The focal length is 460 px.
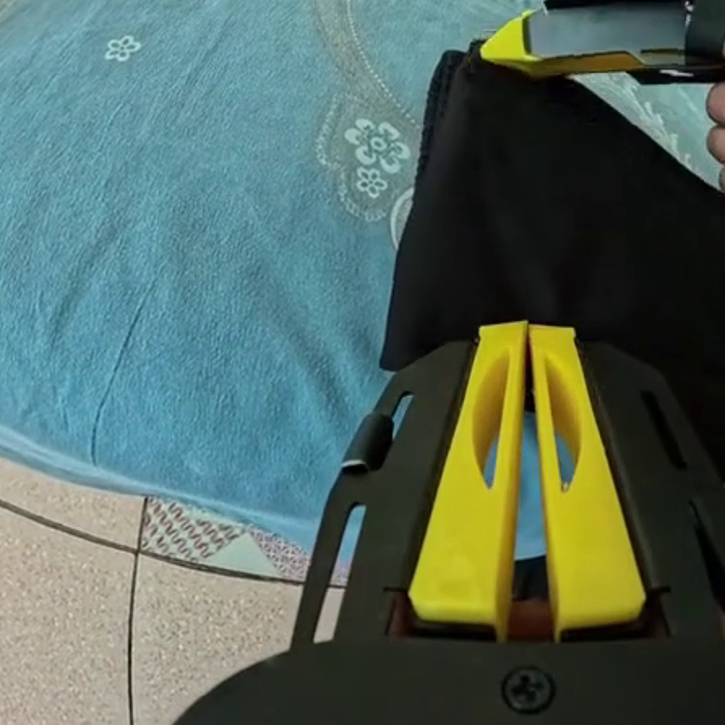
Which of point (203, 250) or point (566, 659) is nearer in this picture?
point (566, 659)

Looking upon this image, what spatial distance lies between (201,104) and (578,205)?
11.79 inches

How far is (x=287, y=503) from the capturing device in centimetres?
28.2

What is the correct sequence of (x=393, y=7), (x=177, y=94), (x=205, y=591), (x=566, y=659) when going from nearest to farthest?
(x=566, y=659) < (x=177, y=94) < (x=393, y=7) < (x=205, y=591)

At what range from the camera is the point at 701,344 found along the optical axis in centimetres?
33.5

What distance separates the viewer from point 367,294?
300 mm

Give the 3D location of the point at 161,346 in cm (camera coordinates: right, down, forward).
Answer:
(-11.7, -0.8, 26.0)

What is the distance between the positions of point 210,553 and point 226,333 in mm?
788

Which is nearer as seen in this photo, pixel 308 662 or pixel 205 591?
pixel 308 662

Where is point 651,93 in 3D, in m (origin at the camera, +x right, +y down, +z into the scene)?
(0.395, -0.410, 0.507)

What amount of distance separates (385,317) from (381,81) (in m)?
0.226

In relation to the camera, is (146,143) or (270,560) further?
(270,560)

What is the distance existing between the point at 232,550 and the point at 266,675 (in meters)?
0.957

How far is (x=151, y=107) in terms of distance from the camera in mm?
302

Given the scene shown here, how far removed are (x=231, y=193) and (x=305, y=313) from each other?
98mm

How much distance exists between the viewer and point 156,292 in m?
0.266

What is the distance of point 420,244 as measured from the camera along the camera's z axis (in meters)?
0.276

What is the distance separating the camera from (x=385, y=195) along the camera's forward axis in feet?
1.077

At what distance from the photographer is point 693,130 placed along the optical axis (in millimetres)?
514

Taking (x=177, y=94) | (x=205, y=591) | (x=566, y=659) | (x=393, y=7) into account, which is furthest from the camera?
(x=205, y=591)

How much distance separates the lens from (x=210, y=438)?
0.859 feet

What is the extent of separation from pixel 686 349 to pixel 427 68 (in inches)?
14.25

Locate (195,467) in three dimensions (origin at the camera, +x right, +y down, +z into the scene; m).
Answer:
(-0.101, 0.060, 0.268)
